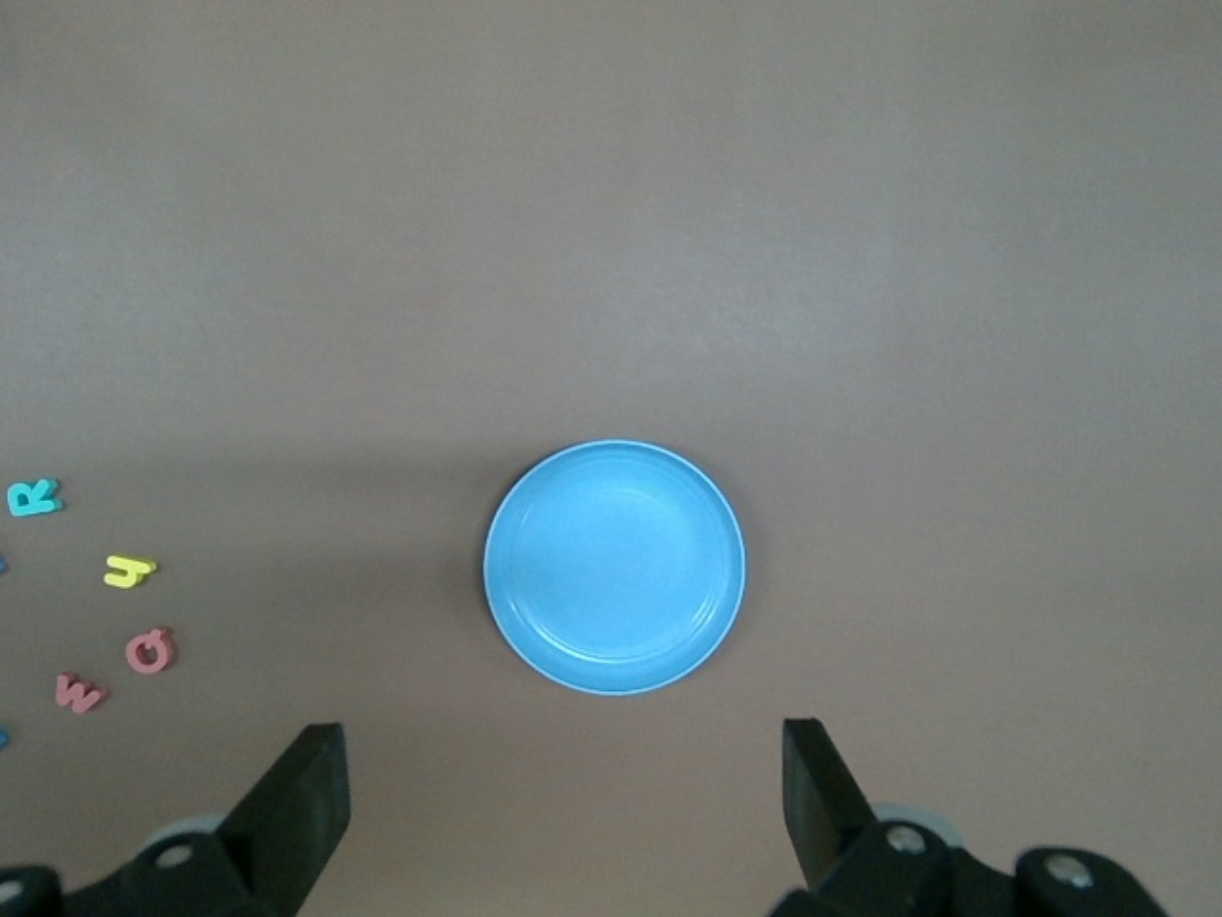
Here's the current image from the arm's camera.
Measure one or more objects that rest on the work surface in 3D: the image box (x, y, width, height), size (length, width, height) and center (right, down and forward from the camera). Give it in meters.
blue plate: [483, 439, 262, 256], [0.193, 0.191, 0.018], [0.003, 0.084, 0.571] m

